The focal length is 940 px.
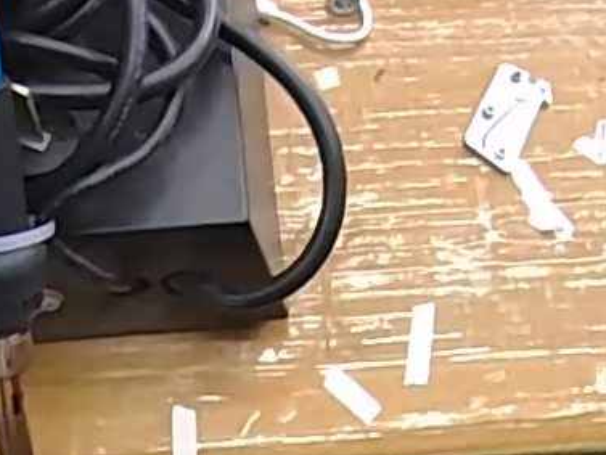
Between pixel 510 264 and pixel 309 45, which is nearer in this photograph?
pixel 510 264

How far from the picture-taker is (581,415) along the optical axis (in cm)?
25.5

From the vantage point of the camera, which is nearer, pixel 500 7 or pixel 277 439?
pixel 277 439

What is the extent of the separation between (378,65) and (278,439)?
0.12 meters

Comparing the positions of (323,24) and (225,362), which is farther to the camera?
(323,24)

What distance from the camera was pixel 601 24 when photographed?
1.002 feet

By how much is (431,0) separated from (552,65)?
4.5cm

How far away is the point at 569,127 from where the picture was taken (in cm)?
28.8

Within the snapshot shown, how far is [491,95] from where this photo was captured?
289 mm

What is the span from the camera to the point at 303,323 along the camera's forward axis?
10.33 inches

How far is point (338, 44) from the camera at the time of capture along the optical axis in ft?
0.98

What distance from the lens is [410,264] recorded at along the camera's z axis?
10.56 inches

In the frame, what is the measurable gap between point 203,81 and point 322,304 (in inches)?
2.91

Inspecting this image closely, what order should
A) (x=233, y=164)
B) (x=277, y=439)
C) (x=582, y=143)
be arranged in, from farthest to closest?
(x=582, y=143)
(x=277, y=439)
(x=233, y=164)

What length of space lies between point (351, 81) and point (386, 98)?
0.01m

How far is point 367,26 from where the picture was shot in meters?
0.30

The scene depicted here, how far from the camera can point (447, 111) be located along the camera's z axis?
0.29m

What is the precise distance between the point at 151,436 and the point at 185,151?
7.7cm

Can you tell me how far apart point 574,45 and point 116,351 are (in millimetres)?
173

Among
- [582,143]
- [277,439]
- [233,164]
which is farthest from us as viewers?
[582,143]

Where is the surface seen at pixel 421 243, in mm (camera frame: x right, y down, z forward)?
(34, 5, 271)

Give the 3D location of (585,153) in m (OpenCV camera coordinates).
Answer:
(0.087, -0.023, 0.285)

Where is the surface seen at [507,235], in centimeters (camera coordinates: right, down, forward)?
(6.0, 0.2, 27.3)
